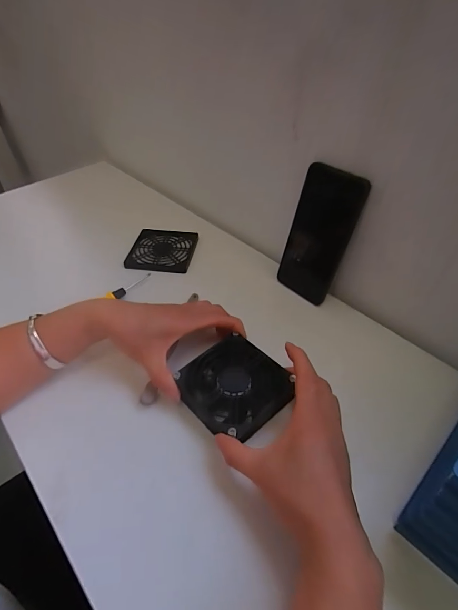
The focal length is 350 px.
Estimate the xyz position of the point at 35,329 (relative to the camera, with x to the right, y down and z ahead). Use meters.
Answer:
(-0.199, 0.025, 0.353)

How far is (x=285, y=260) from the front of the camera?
47.8 cm

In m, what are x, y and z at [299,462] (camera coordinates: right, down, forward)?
(0.052, 0.118, 0.260)

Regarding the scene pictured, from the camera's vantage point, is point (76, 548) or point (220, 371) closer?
point (76, 548)

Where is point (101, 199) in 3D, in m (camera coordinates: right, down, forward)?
(-0.266, -0.219, 0.726)

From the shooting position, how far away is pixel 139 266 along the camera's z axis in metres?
0.522

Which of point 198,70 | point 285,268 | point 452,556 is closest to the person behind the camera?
point 452,556

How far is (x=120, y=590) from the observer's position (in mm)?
252

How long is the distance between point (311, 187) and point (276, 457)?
0.298 m

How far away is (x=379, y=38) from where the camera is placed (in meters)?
0.345

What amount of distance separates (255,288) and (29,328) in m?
0.294

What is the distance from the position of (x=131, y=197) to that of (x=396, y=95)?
0.503m

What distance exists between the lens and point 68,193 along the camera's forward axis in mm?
726

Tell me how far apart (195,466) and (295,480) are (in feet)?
0.337

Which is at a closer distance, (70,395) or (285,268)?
(70,395)

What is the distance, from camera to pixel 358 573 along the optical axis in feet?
0.718

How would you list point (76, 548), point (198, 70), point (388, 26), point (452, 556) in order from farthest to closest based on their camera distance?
point (198, 70) > point (388, 26) > point (76, 548) > point (452, 556)

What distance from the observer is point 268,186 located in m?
0.768

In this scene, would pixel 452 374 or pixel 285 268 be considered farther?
pixel 285 268

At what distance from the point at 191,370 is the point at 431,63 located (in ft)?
1.263

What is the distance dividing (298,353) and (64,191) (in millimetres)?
639

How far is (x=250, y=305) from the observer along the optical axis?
501 millimetres

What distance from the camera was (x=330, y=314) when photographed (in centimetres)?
46.1
